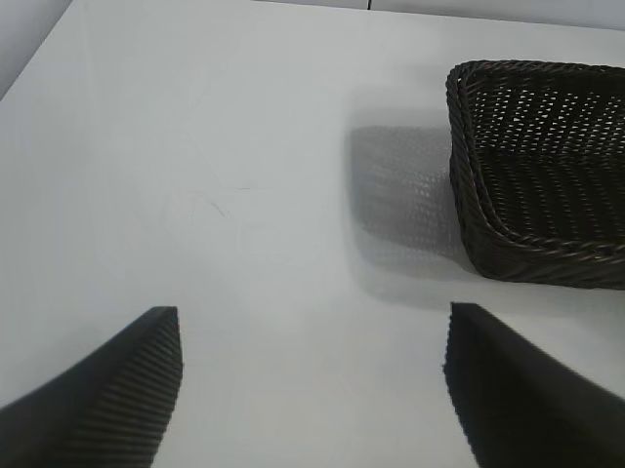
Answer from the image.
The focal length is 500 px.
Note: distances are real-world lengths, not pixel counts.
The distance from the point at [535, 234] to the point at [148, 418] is 392 mm.
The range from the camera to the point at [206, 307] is 383 mm.
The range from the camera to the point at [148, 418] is 102 mm.
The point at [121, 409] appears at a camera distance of 88 mm.
